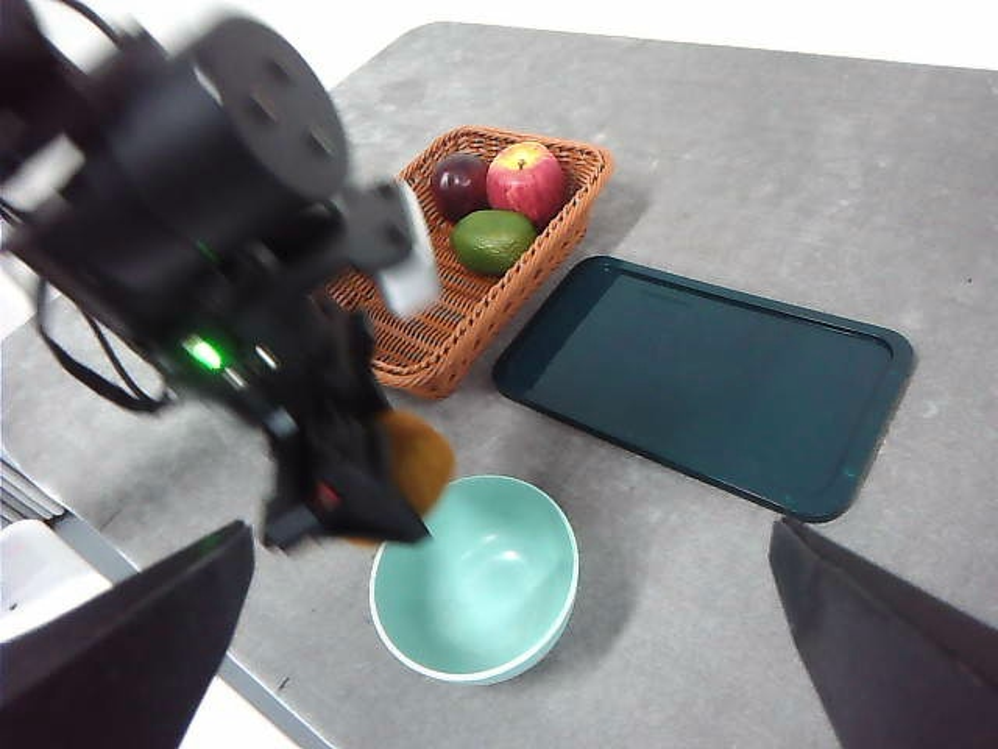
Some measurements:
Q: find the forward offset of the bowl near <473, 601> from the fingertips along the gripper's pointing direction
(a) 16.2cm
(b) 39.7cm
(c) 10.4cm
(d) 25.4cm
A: d
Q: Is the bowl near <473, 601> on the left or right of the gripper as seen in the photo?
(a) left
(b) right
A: a
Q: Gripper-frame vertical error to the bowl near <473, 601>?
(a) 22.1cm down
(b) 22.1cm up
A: a
